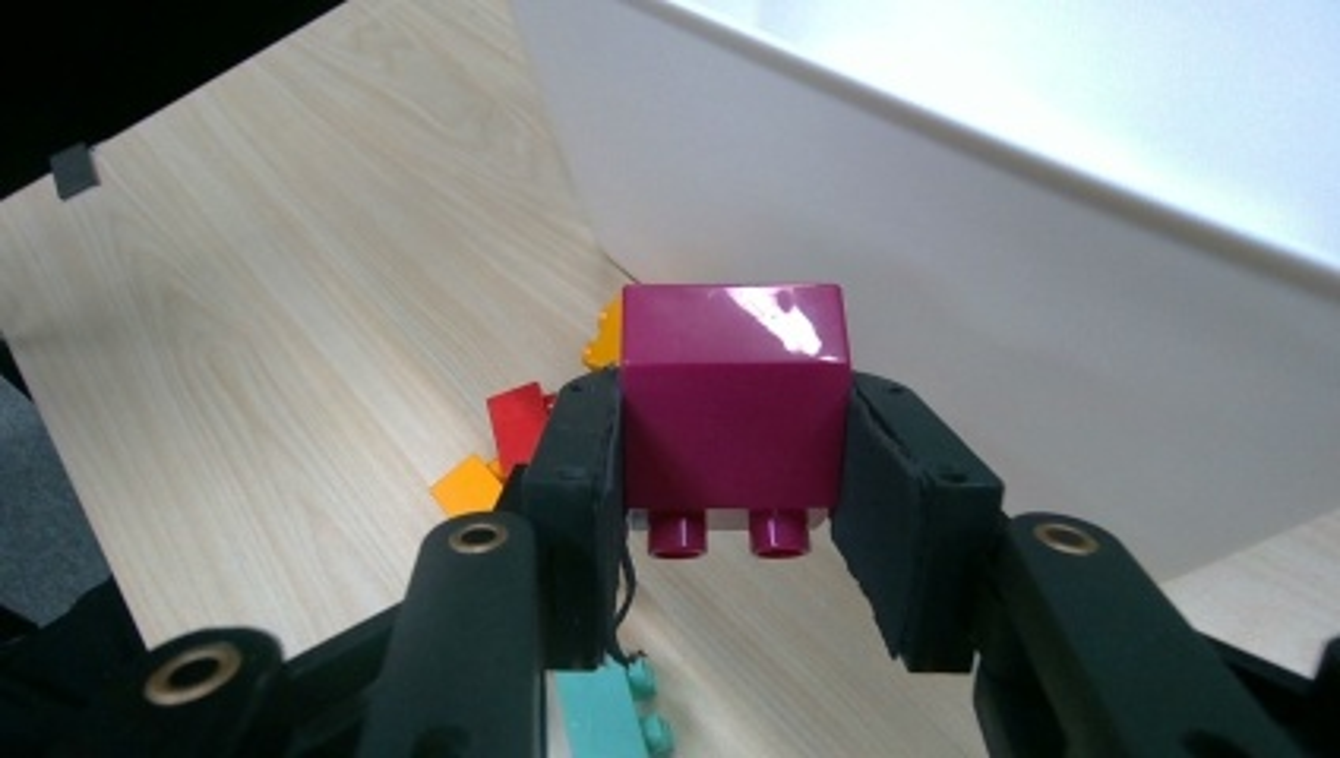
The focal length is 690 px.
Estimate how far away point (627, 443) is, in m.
0.096
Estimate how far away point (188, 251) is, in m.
0.345
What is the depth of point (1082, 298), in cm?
11.6
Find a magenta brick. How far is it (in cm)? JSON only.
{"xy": [728, 415], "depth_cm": 9.4}
